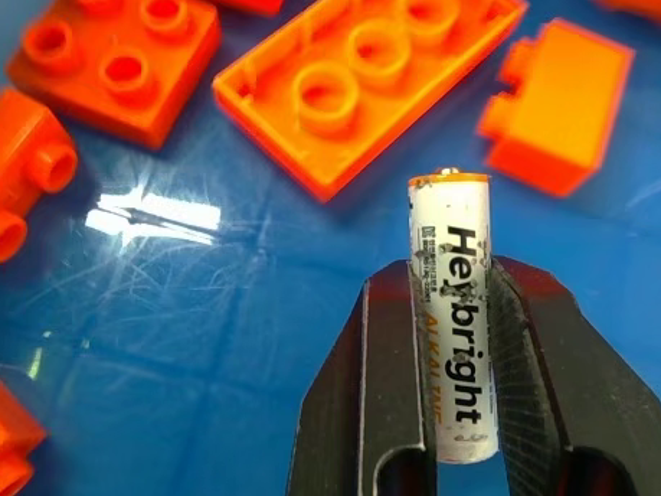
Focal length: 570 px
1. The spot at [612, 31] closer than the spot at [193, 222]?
no
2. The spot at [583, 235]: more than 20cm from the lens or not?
no
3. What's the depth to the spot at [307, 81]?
That's 12.1cm.
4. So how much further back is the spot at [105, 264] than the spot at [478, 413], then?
2.4cm more distance.
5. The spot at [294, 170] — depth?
Approximately 11.9cm.
